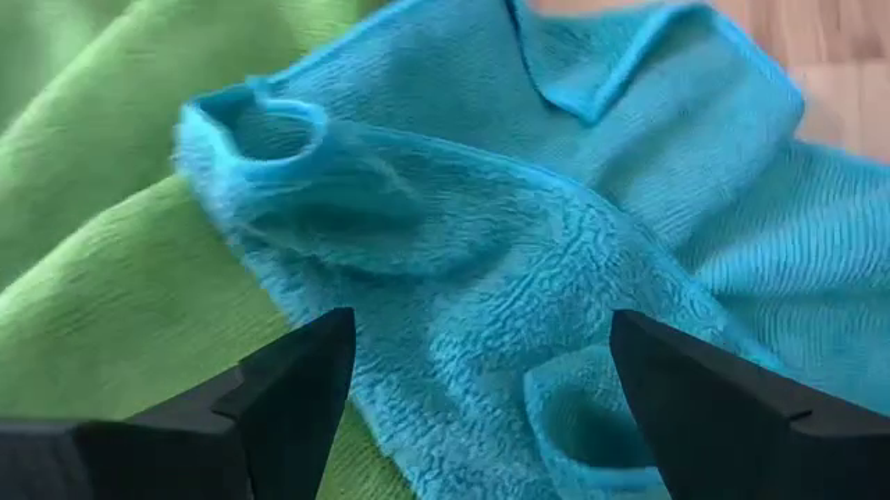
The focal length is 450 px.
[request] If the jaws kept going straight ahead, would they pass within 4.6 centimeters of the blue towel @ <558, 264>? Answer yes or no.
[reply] yes
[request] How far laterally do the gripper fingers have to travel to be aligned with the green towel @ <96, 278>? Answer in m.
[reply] 0.095 meters to the left, approximately.
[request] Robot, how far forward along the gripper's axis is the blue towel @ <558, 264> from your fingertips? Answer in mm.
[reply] 24 millimeters in the pointing direction.
